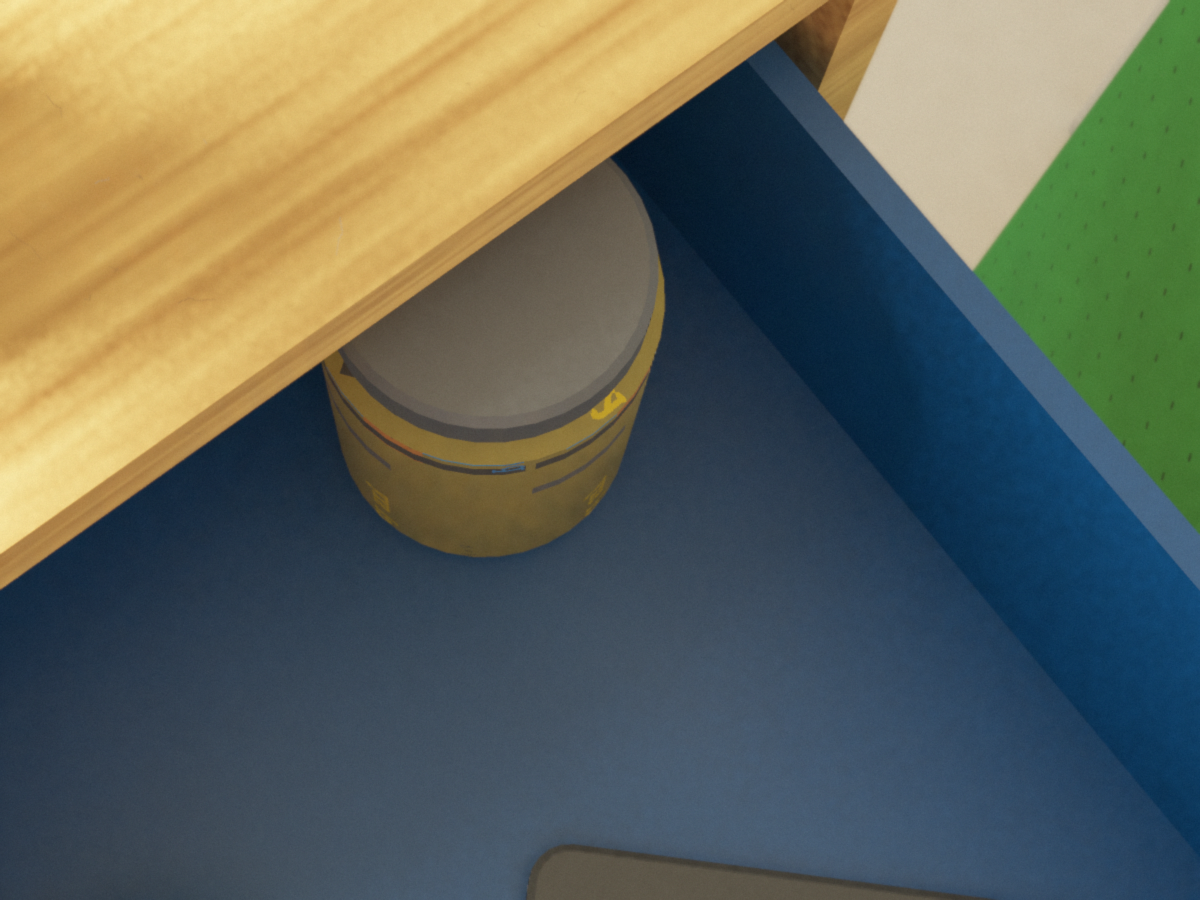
Of the two, the spot at (725, 497) and the jar near (508, 377), the one nearest the camera is the jar near (508, 377).
A string stretched from the jar near (508, 377) to the spot at (725, 497) would measure 13.6 cm.
Checking the spot at (673, 464) against the spot at (534, 309), the farther from the camera turns out to be the spot at (673, 464).
The camera is separated from the spot at (882, 45) by 199.5 cm.
The estimated depth of the spot at (1110, 42) from the camera is 201.3 cm.
